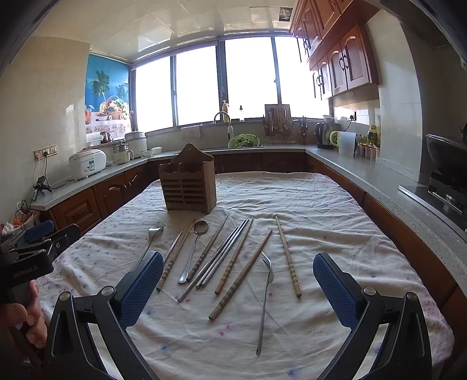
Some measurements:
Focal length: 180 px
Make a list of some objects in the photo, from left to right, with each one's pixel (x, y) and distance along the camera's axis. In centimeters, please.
- white rice cooker: [136, 141], 168.9 cm
- silver spoon: [152, 232], 37.7 cm
- wooden utensil holder: [188, 182], 46.2 cm
- silver spoon: [201, 227], 40.5 cm
- wooden chopstick: [214, 313], 19.5 cm
- wooden chopstick: [221, 284], 24.5 cm
- green vegetable basket: [241, 140], 167.0 cm
- silver spoon: [270, 277], 25.4 cm
- wooden chopstick: [295, 283], 23.2 cm
- black electric kettle: [323, 130], 130.1 cm
- white plastic pitcher: [346, 142], 95.8 cm

